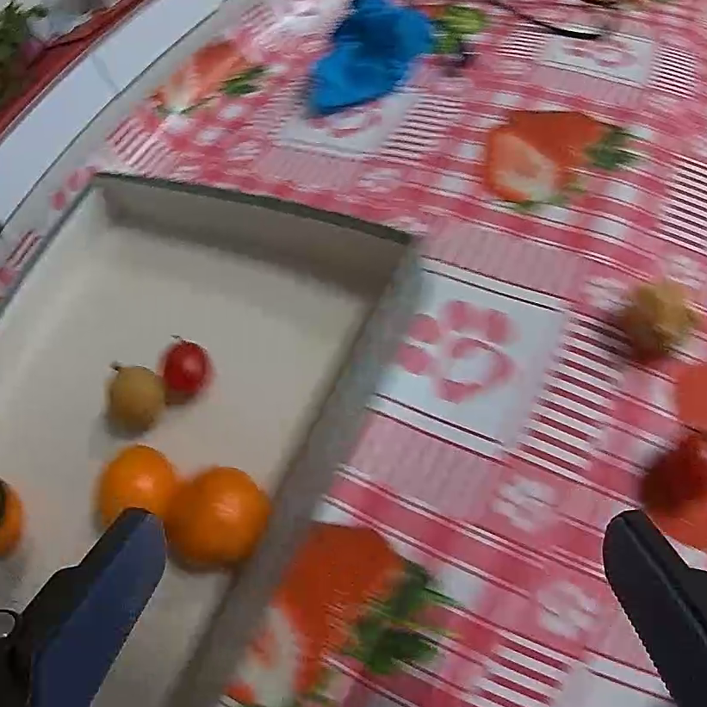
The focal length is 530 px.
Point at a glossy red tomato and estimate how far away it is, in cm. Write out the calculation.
Location: (183, 367)
Edge pixels: (176, 340), (193, 396)
Size in the image = √((193 - 176)² + (396 - 340)²) = 59 px
Real size ≈ 2.5 cm
Depth = focal length × real size / size in the image = 530 × 2.5 / 59 = 22.5 cm
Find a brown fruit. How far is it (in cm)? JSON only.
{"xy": [135, 398], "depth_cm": 20.3}
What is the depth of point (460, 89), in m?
0.29
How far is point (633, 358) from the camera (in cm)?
19.2
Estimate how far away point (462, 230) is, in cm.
23.8
